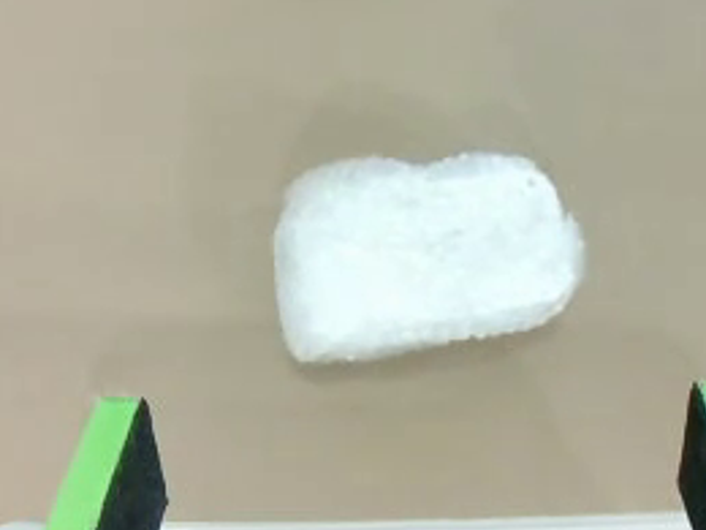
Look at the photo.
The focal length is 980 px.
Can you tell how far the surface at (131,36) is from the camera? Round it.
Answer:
It's about 56 centimetres away.
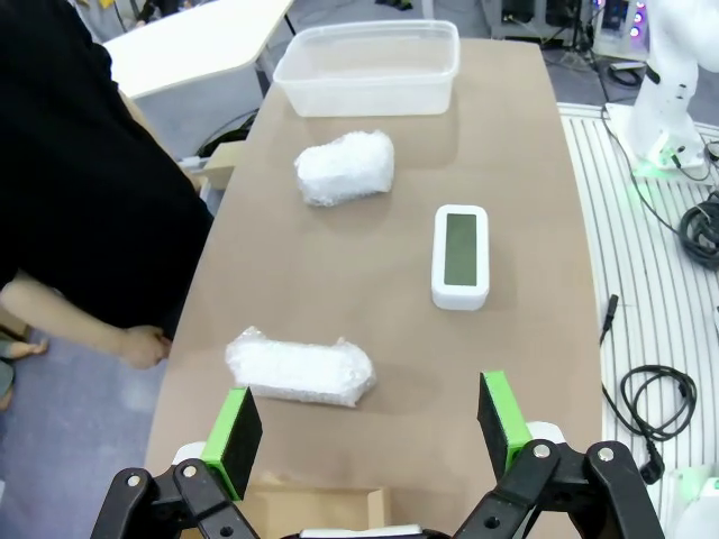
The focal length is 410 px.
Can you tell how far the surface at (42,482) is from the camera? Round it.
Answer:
It's about 141 centimetres away.
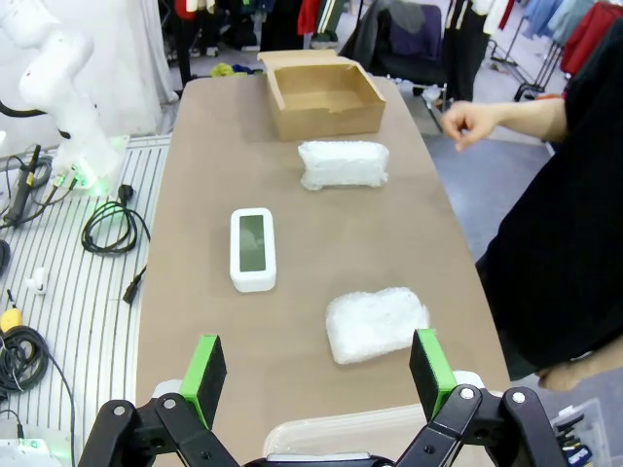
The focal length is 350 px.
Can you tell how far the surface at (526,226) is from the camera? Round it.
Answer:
It's about 63 centimetres away.
